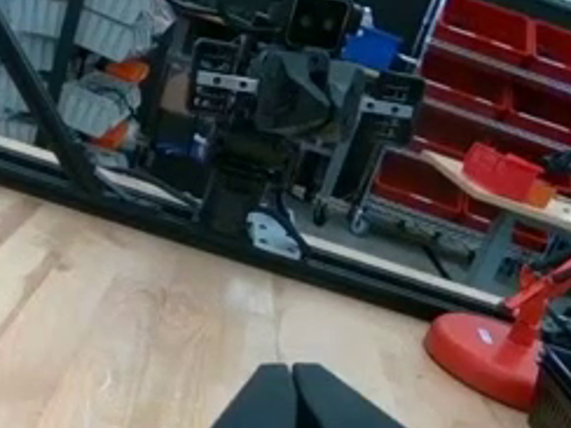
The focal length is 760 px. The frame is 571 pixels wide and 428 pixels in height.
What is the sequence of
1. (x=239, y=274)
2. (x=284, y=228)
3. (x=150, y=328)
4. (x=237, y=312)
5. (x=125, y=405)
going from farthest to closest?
1. (x=284, y=228)
2. (x=239, y=274)
3. (x=237, y=312)
4. (x=150, y=328)
5. (x=125, y=405)

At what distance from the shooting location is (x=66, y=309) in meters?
0.525

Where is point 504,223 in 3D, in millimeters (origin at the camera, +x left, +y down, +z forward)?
(-848, 42, 3078)

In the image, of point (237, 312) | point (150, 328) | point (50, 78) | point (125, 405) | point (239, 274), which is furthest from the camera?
point (50, 78)

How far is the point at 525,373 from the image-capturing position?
649 mm

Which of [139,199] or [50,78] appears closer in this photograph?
[139,199]

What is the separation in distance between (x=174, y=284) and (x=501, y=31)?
11.575 ft

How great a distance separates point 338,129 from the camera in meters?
0.574

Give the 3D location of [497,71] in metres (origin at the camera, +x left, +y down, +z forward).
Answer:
(-0.991, -0.670, 3.768)

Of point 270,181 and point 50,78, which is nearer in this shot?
point 270,181

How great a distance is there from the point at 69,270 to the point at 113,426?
212 millimetres

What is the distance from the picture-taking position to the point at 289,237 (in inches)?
31.40

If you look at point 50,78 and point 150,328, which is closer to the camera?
point 150,328

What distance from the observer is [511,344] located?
0.703 m

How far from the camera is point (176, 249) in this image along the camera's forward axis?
2.395 feet

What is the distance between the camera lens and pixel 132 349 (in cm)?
50.2

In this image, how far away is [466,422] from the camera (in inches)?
22.96

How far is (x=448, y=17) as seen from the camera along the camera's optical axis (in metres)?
3.893

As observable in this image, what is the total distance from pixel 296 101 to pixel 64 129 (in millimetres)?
271

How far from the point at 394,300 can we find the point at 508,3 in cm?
380.5

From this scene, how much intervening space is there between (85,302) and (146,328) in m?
0.049

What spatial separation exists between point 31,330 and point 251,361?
16.2 centimetres

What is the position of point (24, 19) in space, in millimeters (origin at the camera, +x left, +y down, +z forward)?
(884, -654, 2539)
